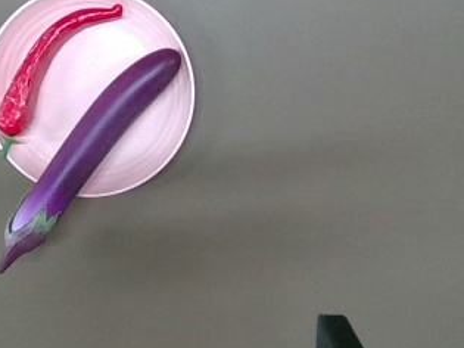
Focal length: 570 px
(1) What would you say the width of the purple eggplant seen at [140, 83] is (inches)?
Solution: approximately 1.5 in
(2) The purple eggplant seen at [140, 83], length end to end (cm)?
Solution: approximately 23.2 cm
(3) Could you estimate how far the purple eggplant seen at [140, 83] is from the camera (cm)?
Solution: approximately 50.8 cm
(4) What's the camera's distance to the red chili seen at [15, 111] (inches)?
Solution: approximately 20.6 in
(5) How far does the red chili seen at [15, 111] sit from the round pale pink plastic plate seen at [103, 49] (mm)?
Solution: approximately 100 mm
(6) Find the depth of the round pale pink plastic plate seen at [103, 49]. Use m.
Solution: approximately 0.541 m
